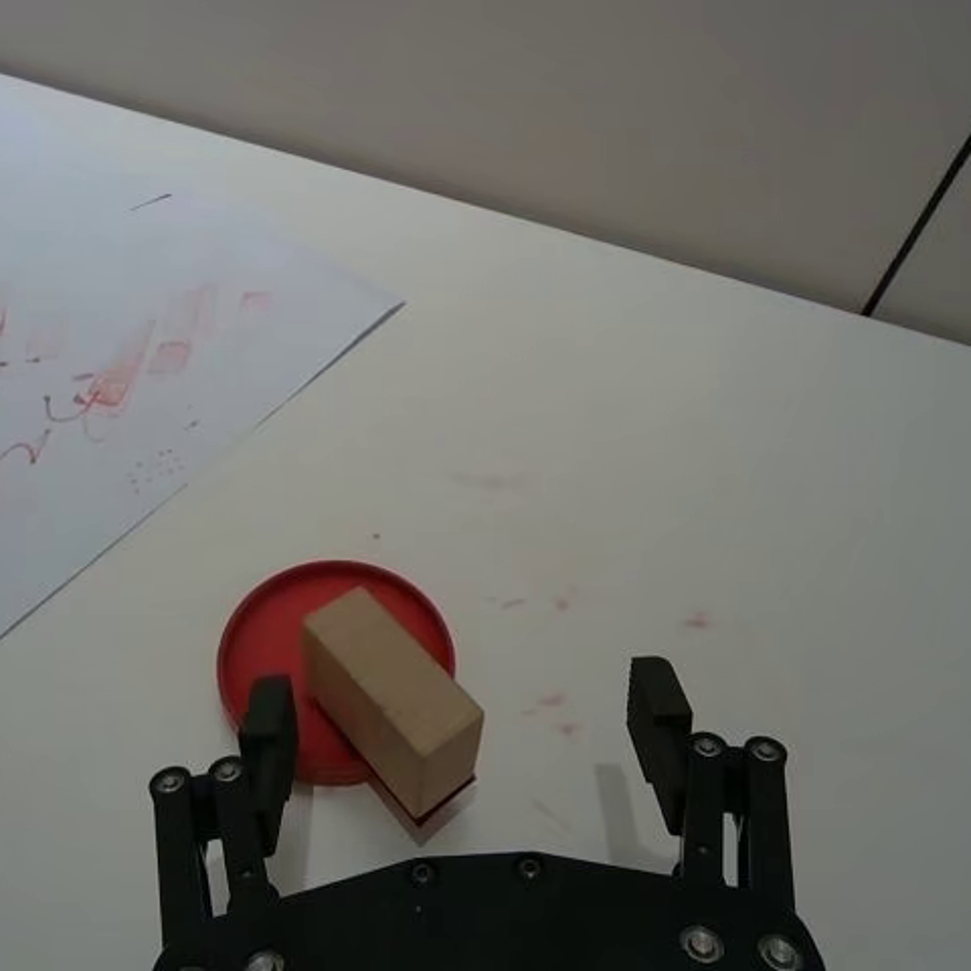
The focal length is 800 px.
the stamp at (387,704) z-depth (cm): 18.0
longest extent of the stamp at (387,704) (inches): 2.2
